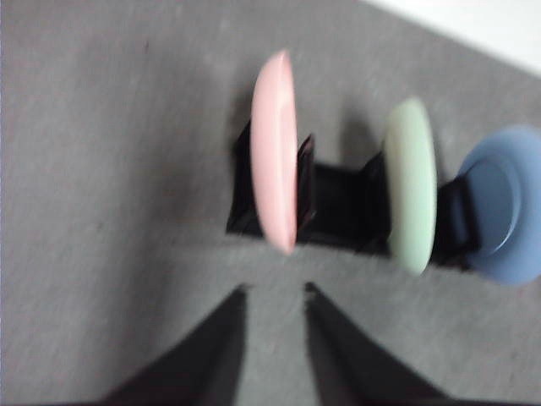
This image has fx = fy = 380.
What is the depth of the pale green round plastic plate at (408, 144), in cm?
39.8
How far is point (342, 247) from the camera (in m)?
0.48
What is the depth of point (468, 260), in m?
0.51
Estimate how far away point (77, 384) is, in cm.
33.2
